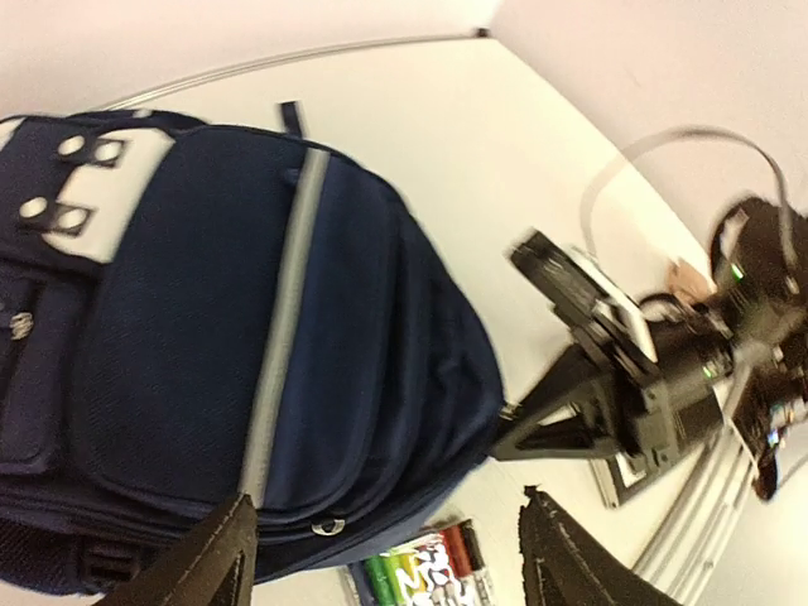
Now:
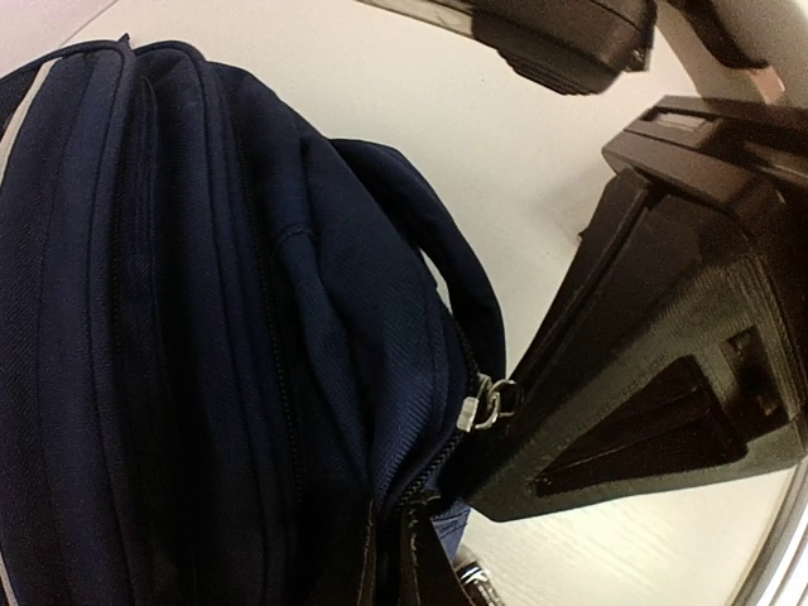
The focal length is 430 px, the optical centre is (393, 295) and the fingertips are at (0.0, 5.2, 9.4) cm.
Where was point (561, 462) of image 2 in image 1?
[529, 439]
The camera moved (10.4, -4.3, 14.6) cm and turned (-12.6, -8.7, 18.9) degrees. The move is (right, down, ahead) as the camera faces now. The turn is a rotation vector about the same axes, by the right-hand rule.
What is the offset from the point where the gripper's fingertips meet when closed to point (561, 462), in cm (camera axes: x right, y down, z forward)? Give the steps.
Same point in image 1: (529, 439)
Lens distortion: significant, but it mostly cancels in the depth
Without the rotation = (529, 439) rotated by (12.6, 8.7, -18.9) degrees = (623, 284)
Disparity in y = 284 - 462 = -178 px
Pixels from centre = 284 - 295 = -11 px
Depth = (focal length * move down - pixels from centre * move ahead) / disparity = (430 * (-4.3) - (-11) * 14.6) / (-178) = (-1849 - (-160.6)) / (-178) = -1688.4 / (-178) = 9.5 cm
Right of the camera ~ 4.1 cm
Down from the camera ~ 4.1 cm
Offset = (right, down, depth) - fingertips = (4.1, 4.1, 9.5) - (0.0, 5.2, 9.4) = (4.1, -1.1, 0.1) cm
Is that point where the fingertips would close? maybe
